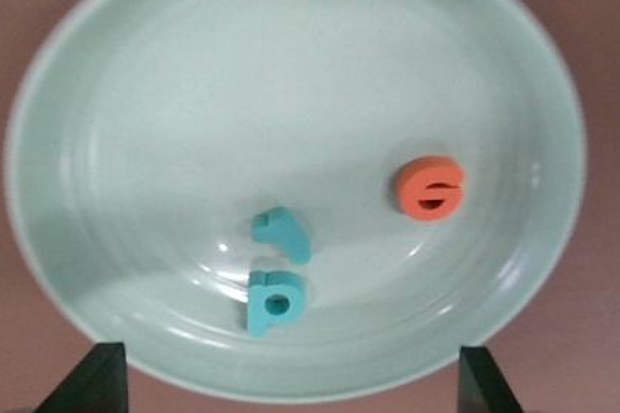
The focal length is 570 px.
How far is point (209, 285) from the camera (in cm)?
24.0
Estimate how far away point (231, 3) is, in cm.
18.2
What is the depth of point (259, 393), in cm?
24.9
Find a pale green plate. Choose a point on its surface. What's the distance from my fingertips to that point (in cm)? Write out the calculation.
Where the fingertips would meet: pixel (298, 359), depth ≈ 16.4 cm
Pale green plate: pixel (303, 18), depth ≈ 18.7 cm
Ahead = object depth − fingertip depth = 18.7 − 16.4 = 2.3 cm
Right of the fingertips ≈ 0.0 cm
Down from the fingertips ≈ -10.4 cm
Distance = √(ahead² + right² + down²) = √(2.3² + 0.0² + (-10.4)²) = 10.7 cm
